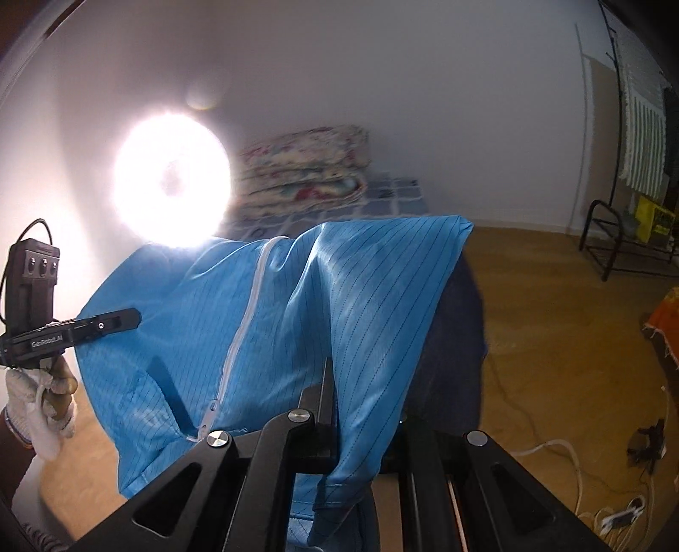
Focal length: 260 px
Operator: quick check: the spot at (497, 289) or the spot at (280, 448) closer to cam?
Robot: The spot at (280, 448)
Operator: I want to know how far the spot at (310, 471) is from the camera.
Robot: 6.4 cm
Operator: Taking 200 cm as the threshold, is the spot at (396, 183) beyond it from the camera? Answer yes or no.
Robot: No
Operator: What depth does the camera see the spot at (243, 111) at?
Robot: 125.4 cm
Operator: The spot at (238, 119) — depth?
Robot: 128.8 cm
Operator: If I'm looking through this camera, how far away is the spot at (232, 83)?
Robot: 113.6 cm
